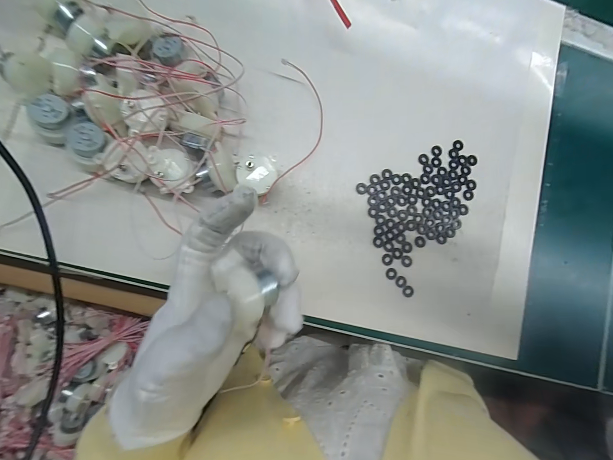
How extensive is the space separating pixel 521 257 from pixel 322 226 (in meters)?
0.20

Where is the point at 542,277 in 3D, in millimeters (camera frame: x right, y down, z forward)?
(232, 47, 298)

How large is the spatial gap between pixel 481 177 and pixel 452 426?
22.0 cm

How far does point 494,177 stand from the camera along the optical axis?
0.30 m

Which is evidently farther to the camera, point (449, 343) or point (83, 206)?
point (449, 343)

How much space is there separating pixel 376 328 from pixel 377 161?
0.497ft

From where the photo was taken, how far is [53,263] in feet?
0.73

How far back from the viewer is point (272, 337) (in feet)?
0.61

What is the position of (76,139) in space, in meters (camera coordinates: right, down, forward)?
(-0.168, -0.066, 0.220)

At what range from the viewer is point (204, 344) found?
12.4 cm

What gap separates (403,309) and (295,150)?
0.573ft

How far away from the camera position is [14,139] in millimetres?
241

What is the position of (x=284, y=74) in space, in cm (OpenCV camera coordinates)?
(-2.1, -14.4, 27.9)

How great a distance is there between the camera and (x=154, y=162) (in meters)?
0.23

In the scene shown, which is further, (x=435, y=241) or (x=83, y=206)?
(x=435, y=241)

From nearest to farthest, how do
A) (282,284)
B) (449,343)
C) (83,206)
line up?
(282,284), (83,206), (449,343)

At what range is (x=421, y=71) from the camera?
0.985 feet

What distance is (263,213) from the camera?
26.3 cm

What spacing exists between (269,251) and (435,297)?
182 millimetres

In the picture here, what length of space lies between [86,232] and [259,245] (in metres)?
0.17

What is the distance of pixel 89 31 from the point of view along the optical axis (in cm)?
23.1

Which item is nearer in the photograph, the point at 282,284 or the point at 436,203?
the point at 282,284

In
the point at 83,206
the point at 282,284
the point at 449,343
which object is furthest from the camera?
the point at 449,343
